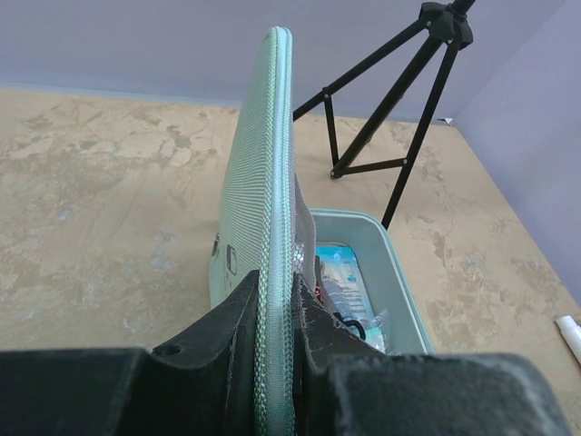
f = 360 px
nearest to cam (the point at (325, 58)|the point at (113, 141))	point at (113, 141)
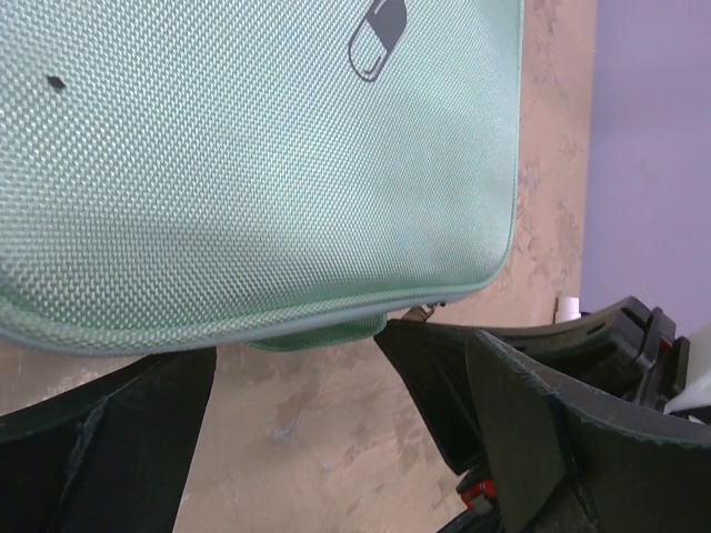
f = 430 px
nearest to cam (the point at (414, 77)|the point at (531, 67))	point at (414, 77)
